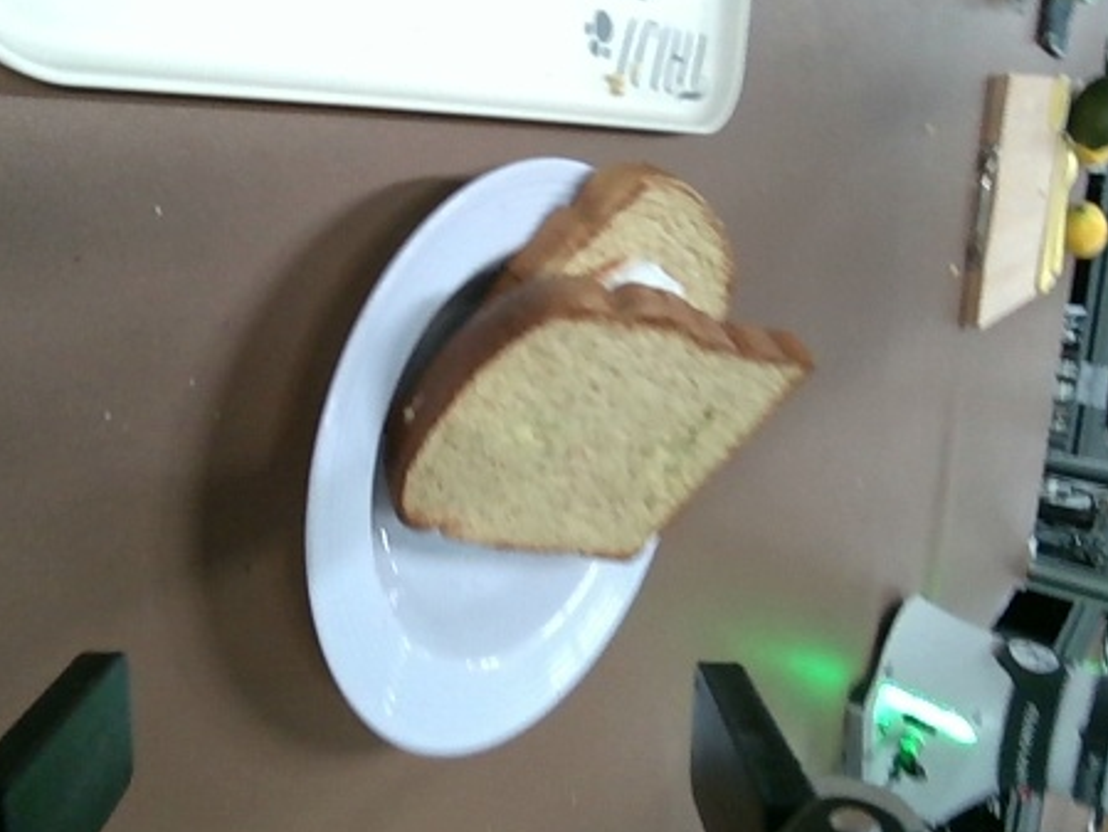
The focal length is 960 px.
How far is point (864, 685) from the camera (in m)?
0.854
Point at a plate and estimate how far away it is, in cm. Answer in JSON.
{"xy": [452, 643], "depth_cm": 35.4}
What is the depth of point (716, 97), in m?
0.472
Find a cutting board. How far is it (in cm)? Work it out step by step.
Pixel: (1022, 166)
Endpoints: (1008, 315), (1036, 75)
Size in pixels = sqrt((1036 - 1008)^2 + (315 - 75)^2) = 242 px
Physical size ≈ 24.1 cm
Depth = focal length * physical size / size in pixels = 960 * 24.1 / 242 = 95.6 cm
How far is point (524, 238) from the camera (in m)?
0.335
